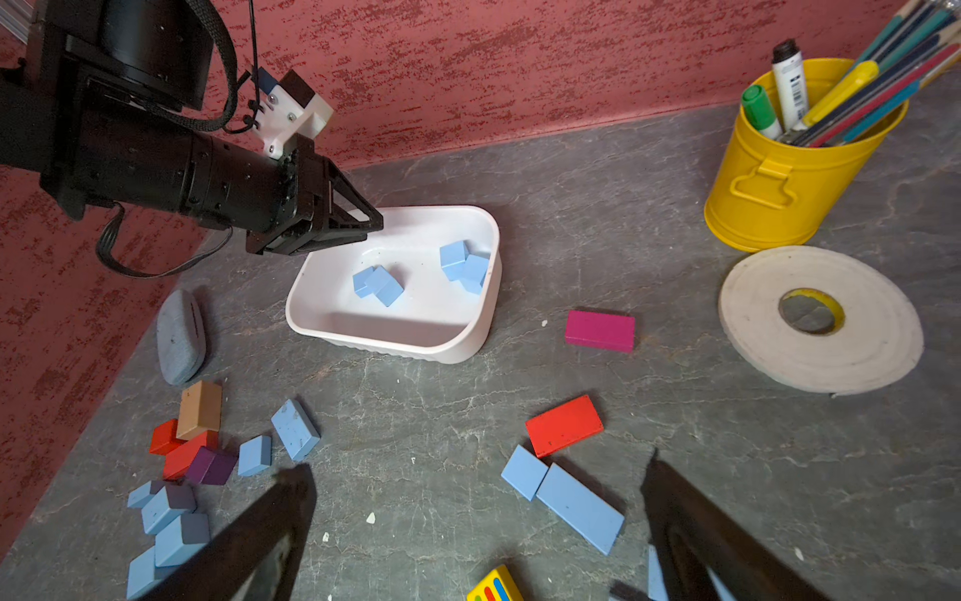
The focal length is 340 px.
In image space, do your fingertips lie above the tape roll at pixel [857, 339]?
No.
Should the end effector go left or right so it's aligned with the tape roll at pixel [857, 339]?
Right for the tape roll.
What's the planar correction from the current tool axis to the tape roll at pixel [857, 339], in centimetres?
The gripper should go 29.2 cm right and 5.6 cm down.
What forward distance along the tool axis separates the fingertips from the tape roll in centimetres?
15.6 cm along the approach axis.
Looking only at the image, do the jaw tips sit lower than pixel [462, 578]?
No.
